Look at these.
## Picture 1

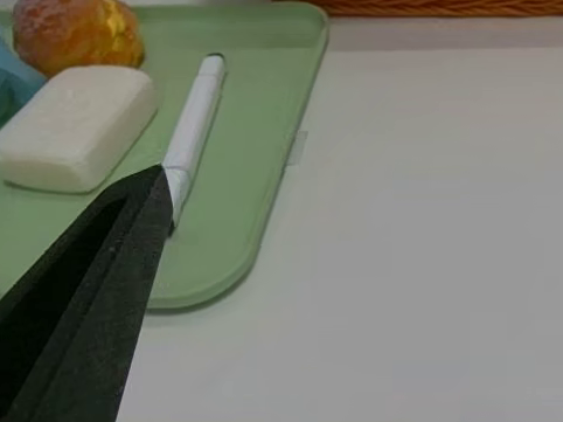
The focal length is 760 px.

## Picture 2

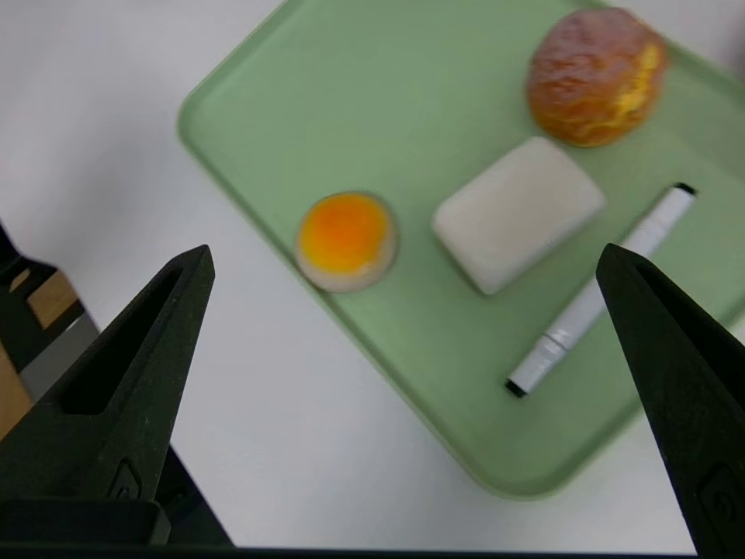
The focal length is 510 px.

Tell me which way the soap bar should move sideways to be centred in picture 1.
right
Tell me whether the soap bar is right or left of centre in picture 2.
right
